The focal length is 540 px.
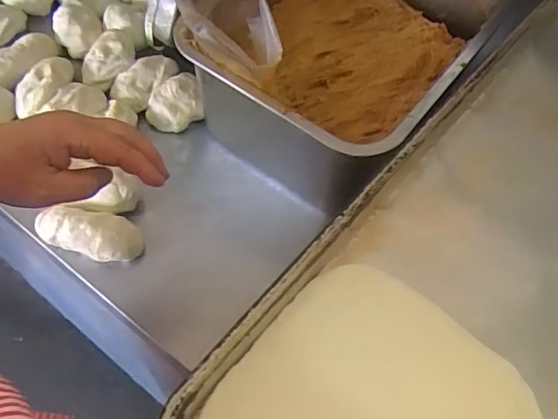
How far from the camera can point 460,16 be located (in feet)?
2.240

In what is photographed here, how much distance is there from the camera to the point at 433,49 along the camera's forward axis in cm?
66.0

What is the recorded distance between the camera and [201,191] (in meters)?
0.625

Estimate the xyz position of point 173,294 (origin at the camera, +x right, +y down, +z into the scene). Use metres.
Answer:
(-0.119, 0.096, 0.607)

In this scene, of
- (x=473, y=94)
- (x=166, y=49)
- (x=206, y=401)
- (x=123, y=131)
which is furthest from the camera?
(x=166, y=49)

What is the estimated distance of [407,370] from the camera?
1.165ft

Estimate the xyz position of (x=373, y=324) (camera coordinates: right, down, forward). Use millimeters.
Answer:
(65, 79, 370)

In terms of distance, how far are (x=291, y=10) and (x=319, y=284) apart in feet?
1.342

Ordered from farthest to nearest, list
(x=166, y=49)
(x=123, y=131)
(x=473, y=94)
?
(x=166, y=49)
(x=473, y=94)
(x=123, y=131)

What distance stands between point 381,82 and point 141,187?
298mm

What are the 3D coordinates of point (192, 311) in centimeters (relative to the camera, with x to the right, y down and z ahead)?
(-9.9, 11.7, 61.6)

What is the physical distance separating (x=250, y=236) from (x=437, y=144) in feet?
0.805

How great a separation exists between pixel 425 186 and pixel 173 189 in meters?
0.293

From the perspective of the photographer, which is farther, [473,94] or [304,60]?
[304,60]

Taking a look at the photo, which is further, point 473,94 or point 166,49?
point 166,49

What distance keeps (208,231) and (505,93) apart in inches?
13.49

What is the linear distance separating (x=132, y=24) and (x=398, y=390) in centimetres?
56.6

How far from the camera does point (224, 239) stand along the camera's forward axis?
61.8cm

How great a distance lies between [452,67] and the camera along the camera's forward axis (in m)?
0.532

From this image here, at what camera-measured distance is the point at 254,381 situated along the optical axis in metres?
0.350

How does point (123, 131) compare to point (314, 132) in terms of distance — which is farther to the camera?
point (314, 132)

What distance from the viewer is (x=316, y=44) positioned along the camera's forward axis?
0.646m

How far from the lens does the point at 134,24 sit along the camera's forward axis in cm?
70.0
